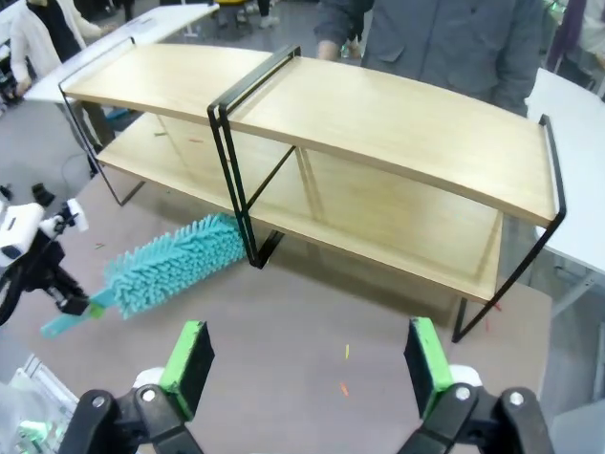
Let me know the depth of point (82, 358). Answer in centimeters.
55.3 cm.
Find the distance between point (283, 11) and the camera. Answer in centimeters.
409.4 cm.
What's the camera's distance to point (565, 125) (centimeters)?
95.5 cm.
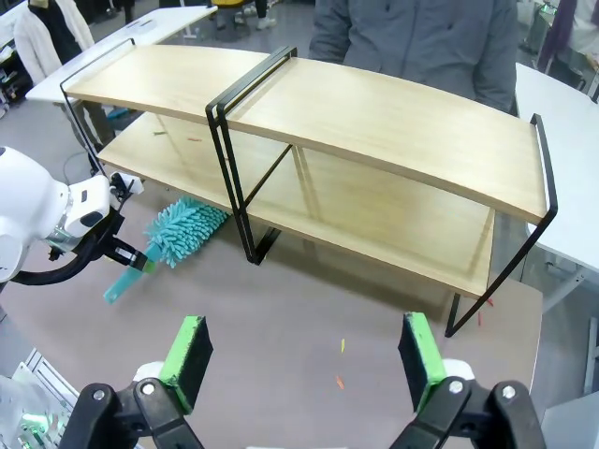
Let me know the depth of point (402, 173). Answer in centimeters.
35.2 cm.
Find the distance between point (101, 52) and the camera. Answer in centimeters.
146.5 cm.
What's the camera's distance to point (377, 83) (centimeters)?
44.5 cm.
